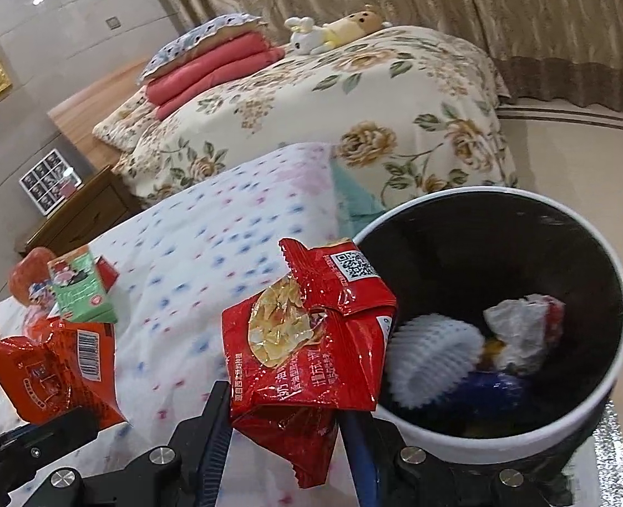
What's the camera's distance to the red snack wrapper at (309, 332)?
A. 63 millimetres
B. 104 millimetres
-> B
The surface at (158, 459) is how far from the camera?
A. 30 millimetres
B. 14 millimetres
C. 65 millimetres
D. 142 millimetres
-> C
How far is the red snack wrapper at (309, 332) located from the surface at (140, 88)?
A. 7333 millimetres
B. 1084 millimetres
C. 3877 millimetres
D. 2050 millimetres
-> D
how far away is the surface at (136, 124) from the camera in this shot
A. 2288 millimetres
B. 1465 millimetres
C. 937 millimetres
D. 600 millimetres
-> B
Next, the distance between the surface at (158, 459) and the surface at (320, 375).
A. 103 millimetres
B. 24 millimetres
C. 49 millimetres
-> C
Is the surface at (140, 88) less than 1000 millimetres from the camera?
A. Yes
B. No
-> B
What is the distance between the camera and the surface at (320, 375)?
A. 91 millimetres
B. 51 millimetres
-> A
